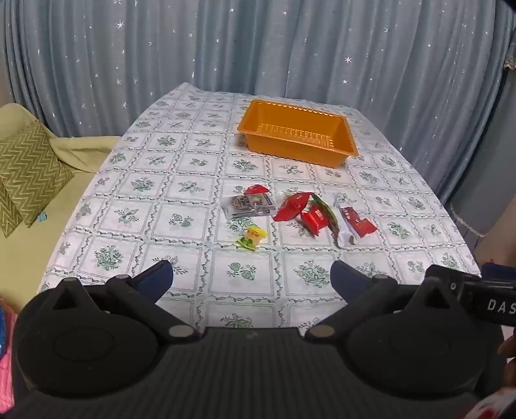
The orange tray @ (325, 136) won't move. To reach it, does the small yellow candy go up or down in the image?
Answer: up
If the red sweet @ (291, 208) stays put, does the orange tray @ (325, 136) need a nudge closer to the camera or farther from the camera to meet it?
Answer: closer
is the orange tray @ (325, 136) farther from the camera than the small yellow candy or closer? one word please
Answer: farther
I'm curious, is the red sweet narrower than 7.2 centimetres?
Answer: yep
